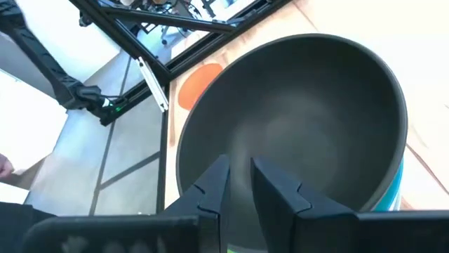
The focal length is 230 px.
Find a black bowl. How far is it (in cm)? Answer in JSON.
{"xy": [302, 106], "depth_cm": 19.9}
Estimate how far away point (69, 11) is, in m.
3.273
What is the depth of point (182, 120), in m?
0.520
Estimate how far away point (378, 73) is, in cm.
13.0
